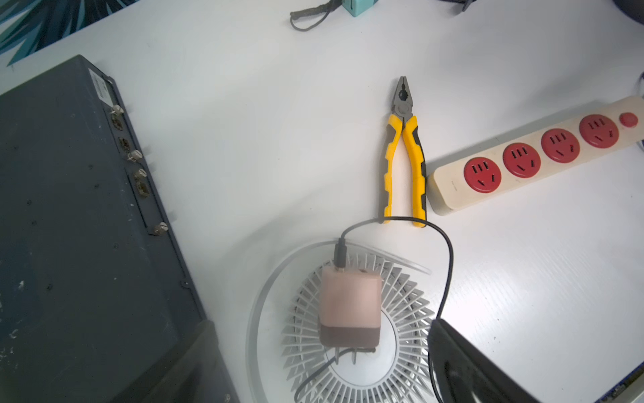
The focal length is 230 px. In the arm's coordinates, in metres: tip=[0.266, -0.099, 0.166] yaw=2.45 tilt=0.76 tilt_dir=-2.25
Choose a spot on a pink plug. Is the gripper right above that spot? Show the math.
Pink plug: at (348, 300)
Spot straight below the gripper: (323, 307)
Offset right in the picture ~ 0.017 m
Offset up in the picture ~ 0.005 m
Picture right, in the arm's axes = (cos(yaw), sin(yaw)) = (cos(2.45), sin(2.45)) = (-0.770, 0.638)
Picture up, in the arm's axes = (-sin(yaw), cos(yaw)) = (-0.638, -0.770)
Move = offset right * picture right + offset up * picture up = 0.017 * (-0.770, 0.638) + 0.005 * (-0.638, -0.770) = (-0.016, 0.007) m
Target = tip + move = (0.266, -0.099) + (-0.016, 0.007) = (0.250, -0.092) m
Length of the move = sqrt((-0.016)**2 + 0.007**2) = 0.017 m
Lined up (within 0.02 m)? 0.017 < 0.02, so yes
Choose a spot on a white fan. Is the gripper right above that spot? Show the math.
White fan: at (404, 314)
Spot straight below the gripper: (323, 307)
Offset right in the picture ~ 0.065 m
Offset up in the picture ~ -0.009 m
Picture right, in the arm's axes = (cos(yaw), sin(yaw)) = (cos(2.45), sin(2.45)) = (-0.770, 0.638)
Picture up, in the arm's axes = (-sin(yaw), cos(yaw)) = (-0.638, -0.770)
Move = offset right * picture right + offset up * picture up = 0.065 * (-0.770, 0.638) + (-0.009) * (-0.638, -0.770) = (-0.044, 0.048) m
Target = tip + move = (0.266, -0.099) + (-0.044, 0.048) = (0.222, -0.051) m
Length of the move = sqrt((-0.044)**2 + 0.048**2) = 0.065 m
Lined up (within 0.02 m)? 0.065 >= 0.02, so no
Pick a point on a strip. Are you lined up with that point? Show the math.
Strip: at (533, 157)
Spot straight below the gripper: (323, 307)
Offset right in the picture ~ 0.222 m
Offset up in the picture ~ 0.128 m
Picture right, in the arm's axes = (cos(yaw), sin(yaw)) = (cos(2.45), sin(2.45)) = (-0.770, 0.638)
Picture up, in the arm's axes = (-sin(yaw), cos(yaw)) = (-0.638, -0.770)
Move = offset right * picture right + offset up * picture up = 0.222 * (-0.770, 0.638) + 0.128 * (-0.638, -0.770) = (-0.253, 0.043) m
Target = tip + move = (0.266, -0.099) + (-0.253, 0.043) = (0.013, -0.056) m
Length of the move = sqrt((-0.253)**2 + 0.043**2) = 0.257 m
Lined up (within 0.02 m)? 0.257 >= 0.02, so no
